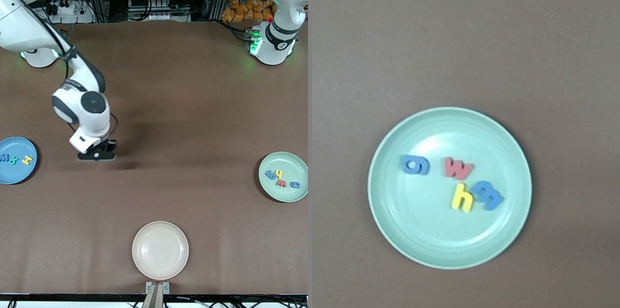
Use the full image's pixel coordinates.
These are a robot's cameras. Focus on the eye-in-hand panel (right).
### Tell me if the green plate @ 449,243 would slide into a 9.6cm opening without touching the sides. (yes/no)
No.

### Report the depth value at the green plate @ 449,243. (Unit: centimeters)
58.3cm.

